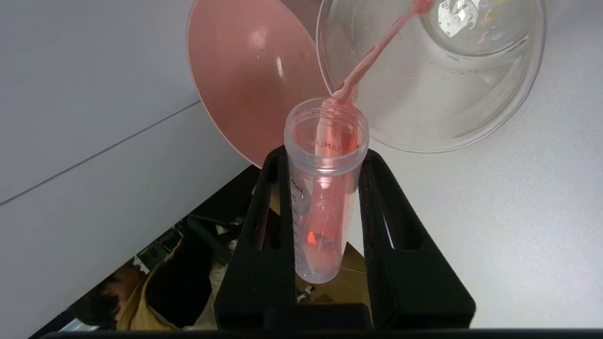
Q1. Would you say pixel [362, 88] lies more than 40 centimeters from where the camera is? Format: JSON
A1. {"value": false}

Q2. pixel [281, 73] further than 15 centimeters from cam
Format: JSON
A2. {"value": true}

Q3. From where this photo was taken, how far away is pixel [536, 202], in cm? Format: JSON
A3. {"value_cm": 21.8}

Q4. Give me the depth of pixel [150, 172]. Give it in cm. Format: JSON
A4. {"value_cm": 46.8}

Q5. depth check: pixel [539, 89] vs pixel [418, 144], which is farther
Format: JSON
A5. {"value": "pixel [418, 144]"}

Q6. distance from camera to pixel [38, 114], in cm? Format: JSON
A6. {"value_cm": 26.1}

